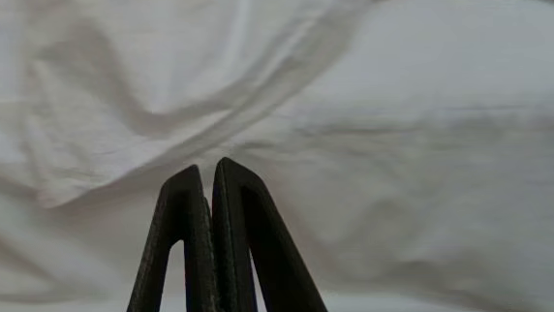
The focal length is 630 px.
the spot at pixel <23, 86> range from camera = 48 centimetres
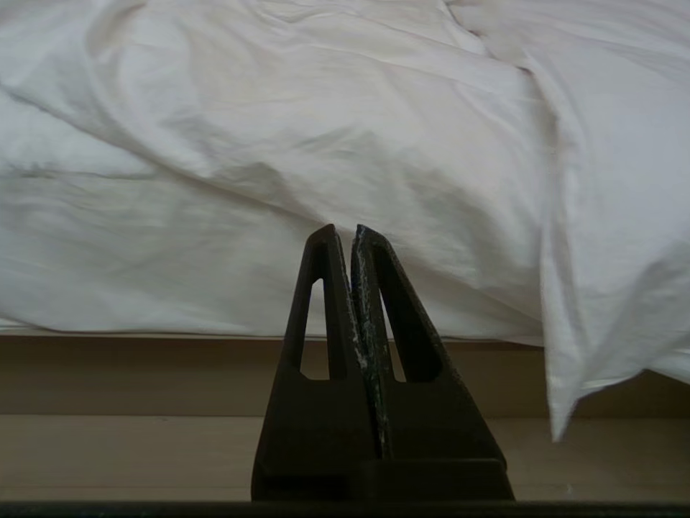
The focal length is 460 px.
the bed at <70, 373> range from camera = 70 centimetres
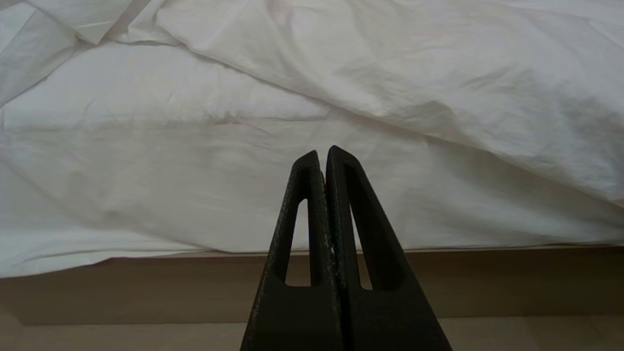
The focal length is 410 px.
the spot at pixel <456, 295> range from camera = 79 centimetres
